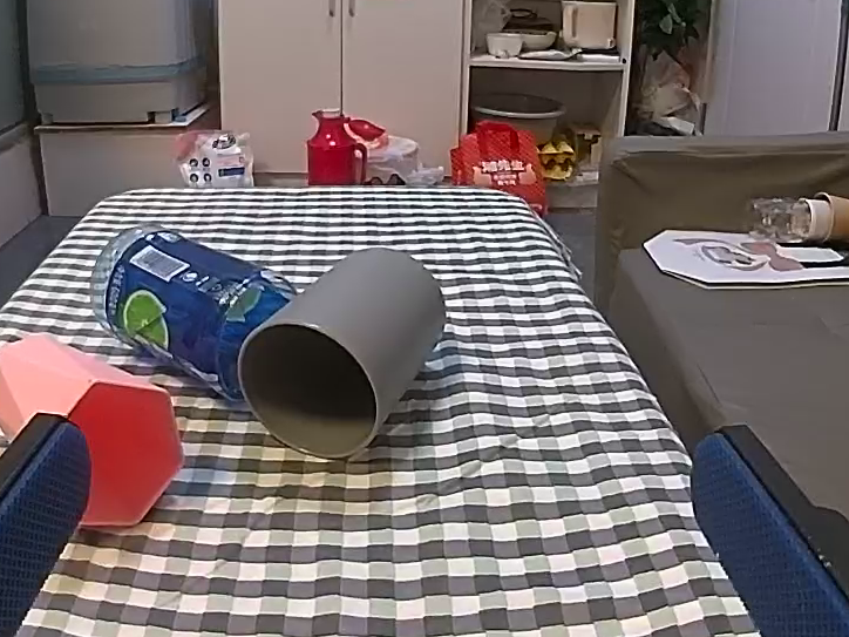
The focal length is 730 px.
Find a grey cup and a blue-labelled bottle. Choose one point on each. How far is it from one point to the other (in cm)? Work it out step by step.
Grey cup: at (326, 371), depth ≈ 36.2 cm
Blue-labelled bottle: at (176, 297), depth ≈ 35.1 cm
Gap in the image plane ≈ 8.4 cm
Depth gap = 36.2 − 35.1 = 1.1 cm
Straight-line distance = √(gap in the image plane² + depth gap²) = √(8.4² + 1.1²) = 8.5 cm
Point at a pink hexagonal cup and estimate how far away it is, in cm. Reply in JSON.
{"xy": [40, 377], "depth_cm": 27.4}
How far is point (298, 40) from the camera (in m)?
1.994
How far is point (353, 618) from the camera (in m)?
0.232
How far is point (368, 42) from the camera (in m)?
1.996
